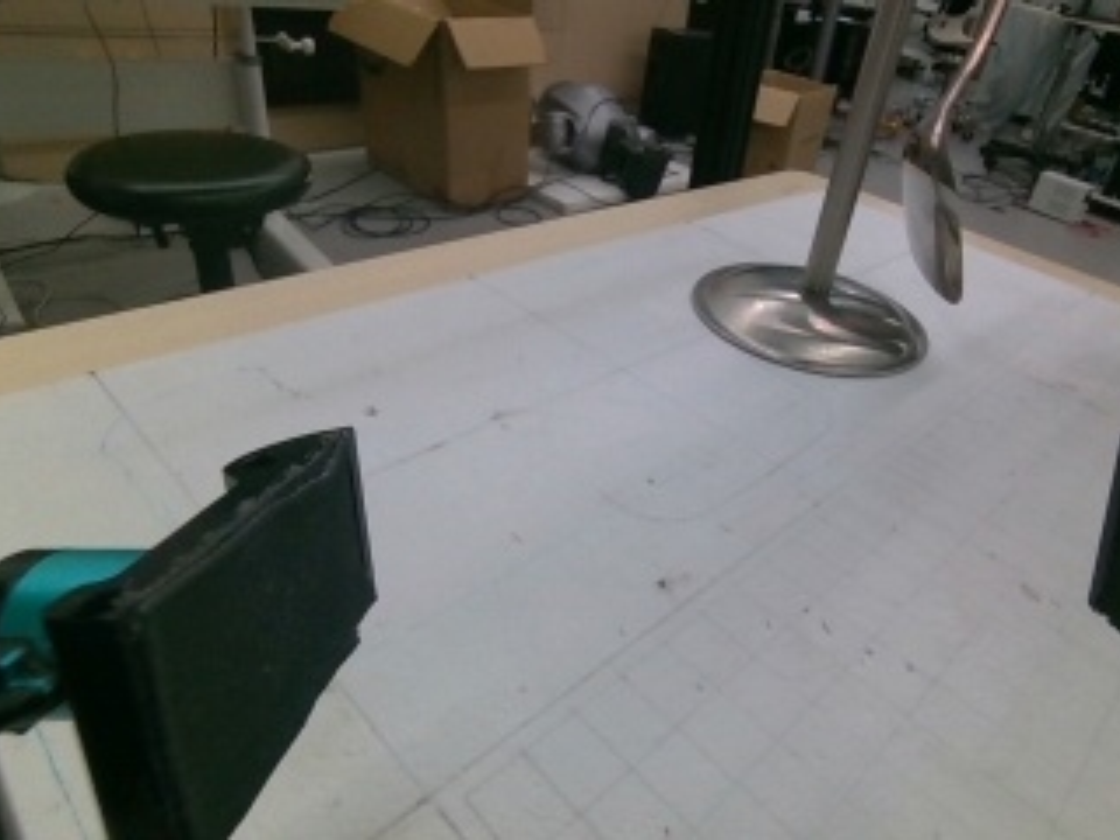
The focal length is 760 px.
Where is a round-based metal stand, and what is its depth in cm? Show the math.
Pixel: (841, 334)
Opposite edges: (693, 292), (924, 349)
Size in the image = √((924 - 693)² + (349 - 292)²) = 238 px
True size ≈ 14.6 cm
Depth = focal length × true size / size in the image = 760 × 14.6 / 238 = 46.6 cm
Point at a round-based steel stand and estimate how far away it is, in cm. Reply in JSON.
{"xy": [799, 316], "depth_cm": 46.4}
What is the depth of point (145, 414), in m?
0.31
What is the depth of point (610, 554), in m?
0.28
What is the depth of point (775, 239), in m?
0.59
